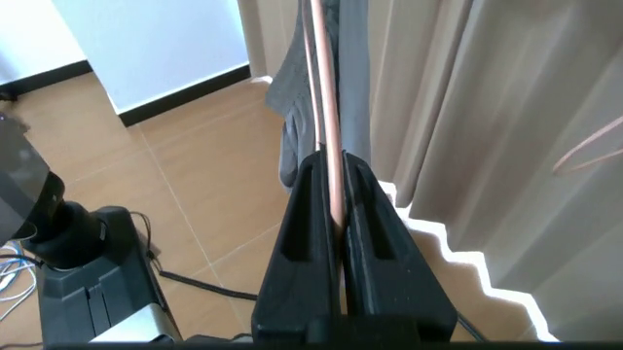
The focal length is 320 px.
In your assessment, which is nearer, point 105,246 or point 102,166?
point 105,246

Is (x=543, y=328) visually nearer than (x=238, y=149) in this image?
Yes

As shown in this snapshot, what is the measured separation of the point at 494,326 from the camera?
95.1 centimetres

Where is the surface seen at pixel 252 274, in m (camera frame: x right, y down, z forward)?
(-0.211, 0.356, 1.156)

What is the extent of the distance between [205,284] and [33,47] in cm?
188.0

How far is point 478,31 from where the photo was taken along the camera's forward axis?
669mm

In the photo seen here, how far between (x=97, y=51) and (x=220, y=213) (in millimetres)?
979

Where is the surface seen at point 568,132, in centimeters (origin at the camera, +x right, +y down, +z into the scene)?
(54.9, -9.6, 66.5)

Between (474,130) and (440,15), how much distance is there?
305 mm

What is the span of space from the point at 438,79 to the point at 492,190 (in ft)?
1.138

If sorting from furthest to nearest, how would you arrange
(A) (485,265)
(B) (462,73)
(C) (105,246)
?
(A) (485,265), (B) (462,73), (C) (105,246)

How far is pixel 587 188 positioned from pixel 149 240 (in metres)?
1.433

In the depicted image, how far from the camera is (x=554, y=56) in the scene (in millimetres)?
600

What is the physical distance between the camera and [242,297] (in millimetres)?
1102

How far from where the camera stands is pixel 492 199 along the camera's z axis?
0.904m

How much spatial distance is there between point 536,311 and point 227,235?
108.5cm

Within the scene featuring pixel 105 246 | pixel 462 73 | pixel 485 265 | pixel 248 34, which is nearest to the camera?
pixel 105 246

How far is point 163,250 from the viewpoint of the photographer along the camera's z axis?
4.119 ft

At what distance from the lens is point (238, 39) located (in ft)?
6.028

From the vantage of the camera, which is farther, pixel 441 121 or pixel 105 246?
pixel 441 121

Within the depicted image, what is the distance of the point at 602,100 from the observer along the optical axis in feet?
1.954

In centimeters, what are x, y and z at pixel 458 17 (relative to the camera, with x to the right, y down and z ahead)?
(33.1, -35.9, 70.1)

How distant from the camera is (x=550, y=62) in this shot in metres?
0.611
